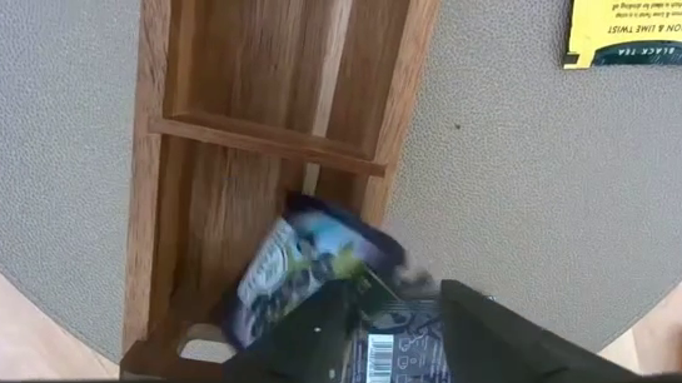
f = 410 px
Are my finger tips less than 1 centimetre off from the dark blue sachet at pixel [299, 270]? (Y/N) N
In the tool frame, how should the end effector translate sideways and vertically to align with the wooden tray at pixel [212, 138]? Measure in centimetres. left 5.3 centimetres, up 3.9 centimetres
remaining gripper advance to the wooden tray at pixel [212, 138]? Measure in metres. about 0.023 metres
